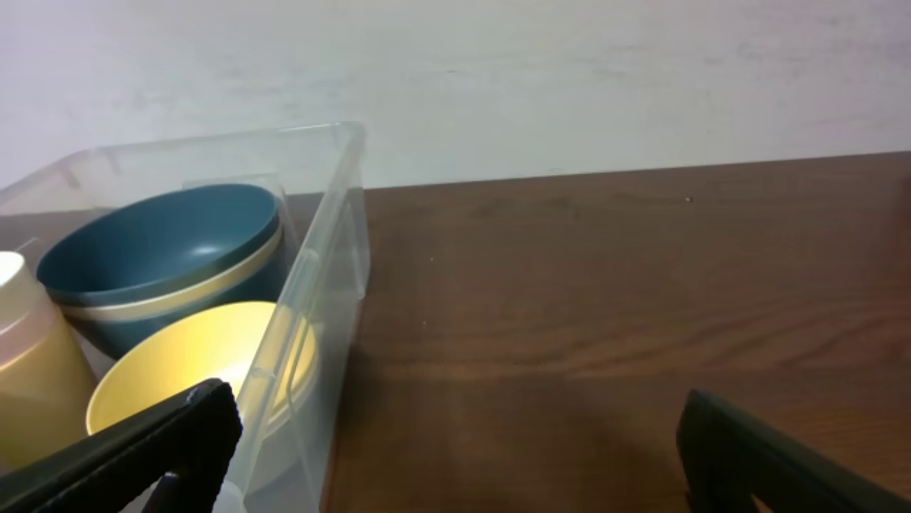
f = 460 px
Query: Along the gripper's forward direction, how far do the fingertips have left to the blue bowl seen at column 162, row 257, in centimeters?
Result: Looks like 28.6 centimeters.
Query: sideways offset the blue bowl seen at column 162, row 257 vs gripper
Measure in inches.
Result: Roughly 9.9 inches to the left.
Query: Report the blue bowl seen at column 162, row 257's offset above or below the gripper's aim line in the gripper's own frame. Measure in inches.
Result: It's 3.7 inches down.
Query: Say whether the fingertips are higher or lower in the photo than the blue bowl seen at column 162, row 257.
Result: The fingertips are lower in the photo.
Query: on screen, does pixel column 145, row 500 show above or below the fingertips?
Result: In the frame, pixel column 145, row 500 is below the fingertips.
